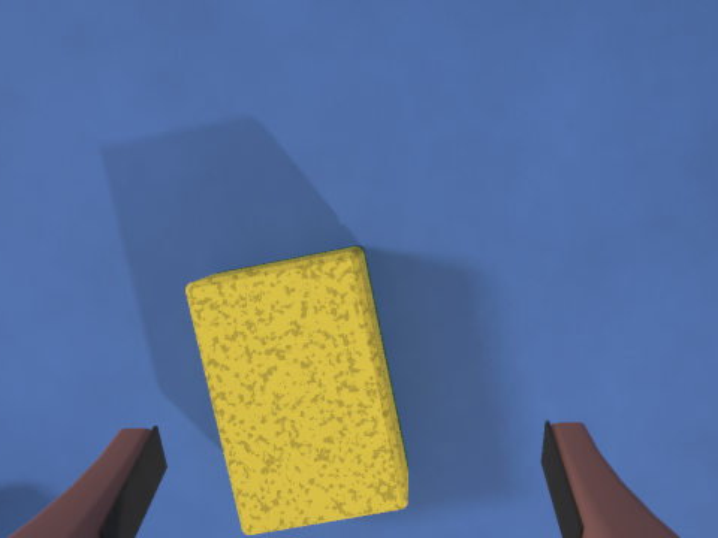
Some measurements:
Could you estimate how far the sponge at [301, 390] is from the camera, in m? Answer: The camera is 0.202 metres from the sponge at [301, 390].
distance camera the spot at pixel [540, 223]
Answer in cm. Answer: Roughly 21.9 centimetres from the viewpoint.
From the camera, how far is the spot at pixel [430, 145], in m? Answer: 0.220 metres or so.
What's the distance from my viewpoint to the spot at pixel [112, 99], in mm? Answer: The camera is 228 millimetres from the spot at pixel [112, 99].
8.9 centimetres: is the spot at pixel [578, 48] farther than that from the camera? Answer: Yes
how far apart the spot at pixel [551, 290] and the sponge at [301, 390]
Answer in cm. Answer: Estimated: 9.4 centimetres.
